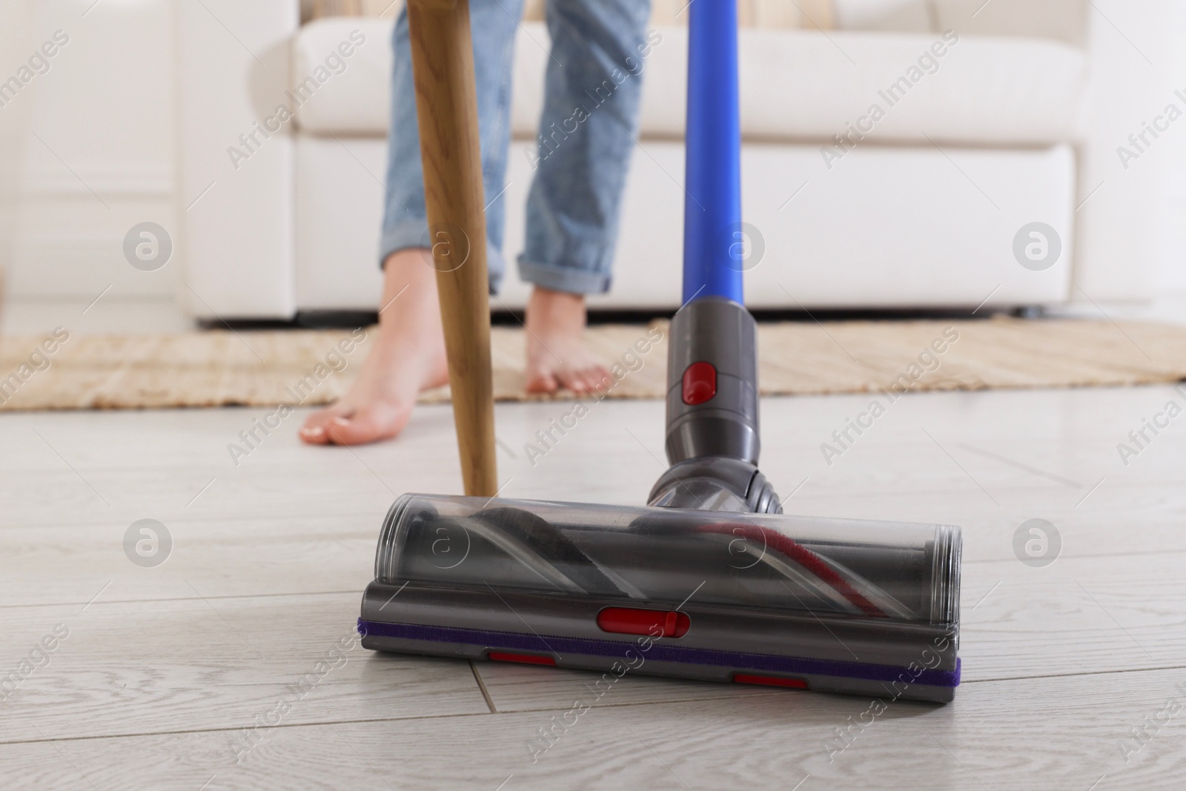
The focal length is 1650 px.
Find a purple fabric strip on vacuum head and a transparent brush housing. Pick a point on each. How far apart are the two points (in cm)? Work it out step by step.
Purple fabric strip on vacuum head: pixel (667, 652), depth: about 69.6 cm
Transparent brush housing: pixel (679, 557), depth: about 69.9 cm
Difference across the image: about 4.0 cm
Depth difference = 69.9 - 69.6 = 0.3 cm
Straight-line distance = sqrt(difference across the image^2 + depth difference^2) = sqrt(4.0^2 + 0.3^2) = 4.0 cm
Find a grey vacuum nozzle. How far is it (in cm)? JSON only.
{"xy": [714, 413], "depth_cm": 84.0}
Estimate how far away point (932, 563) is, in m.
0.682
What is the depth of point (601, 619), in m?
0.700
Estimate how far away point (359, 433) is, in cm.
124.5
